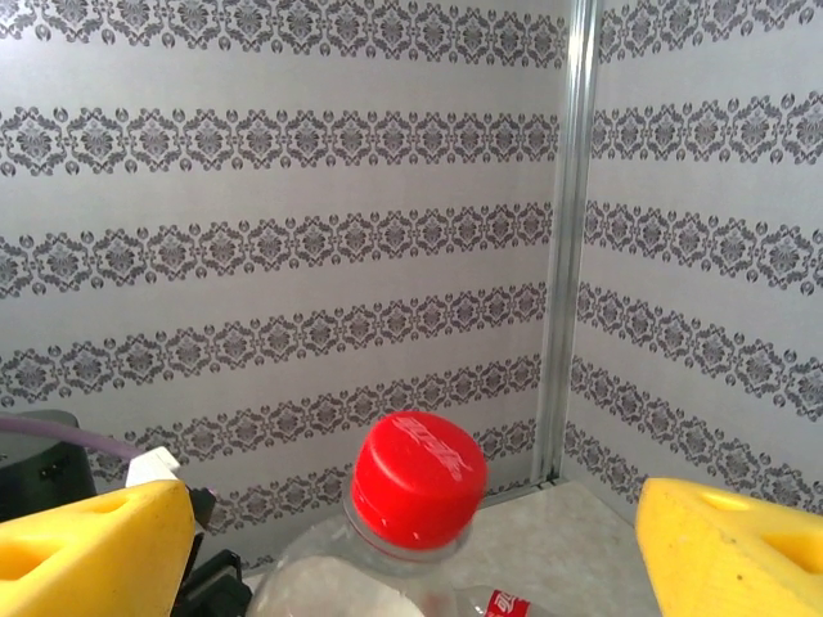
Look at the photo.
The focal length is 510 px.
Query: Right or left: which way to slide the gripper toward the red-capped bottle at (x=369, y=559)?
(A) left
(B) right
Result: A
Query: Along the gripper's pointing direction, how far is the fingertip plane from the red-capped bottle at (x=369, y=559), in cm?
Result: 1.5 centimetres.
